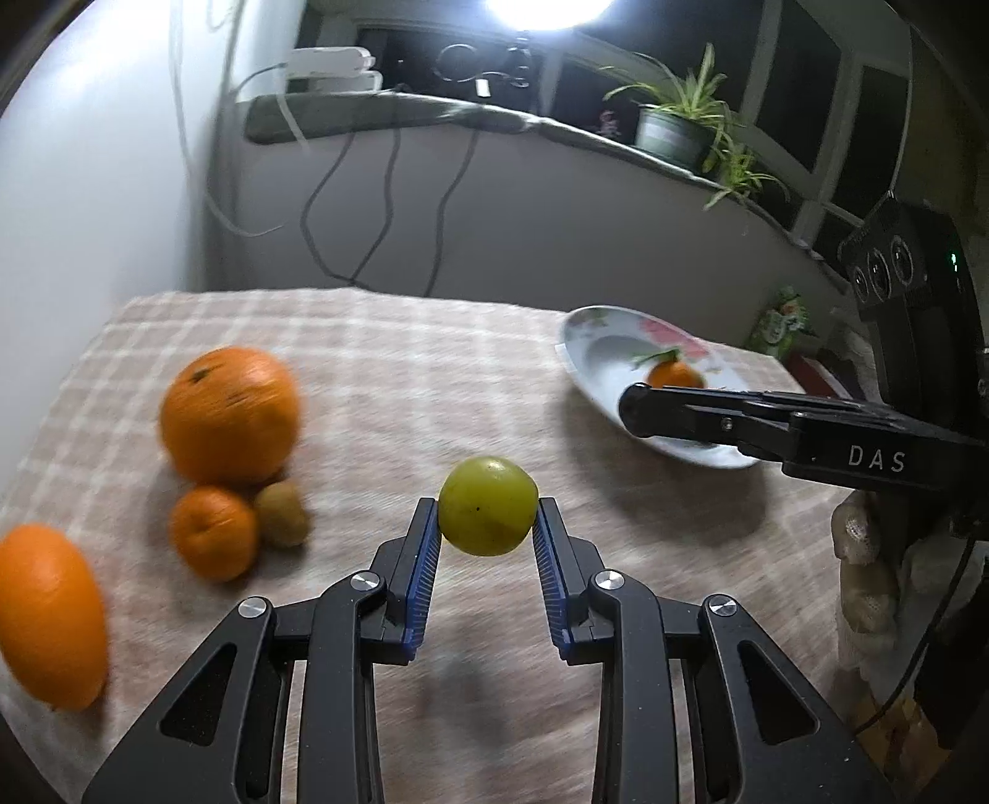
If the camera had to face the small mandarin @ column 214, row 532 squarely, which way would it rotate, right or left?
left
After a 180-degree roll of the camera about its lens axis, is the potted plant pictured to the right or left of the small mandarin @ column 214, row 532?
left
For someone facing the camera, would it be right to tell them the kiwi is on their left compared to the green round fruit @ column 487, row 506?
no
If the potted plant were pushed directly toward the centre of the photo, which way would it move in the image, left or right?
left
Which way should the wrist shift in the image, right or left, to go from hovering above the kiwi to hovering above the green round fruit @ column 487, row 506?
right
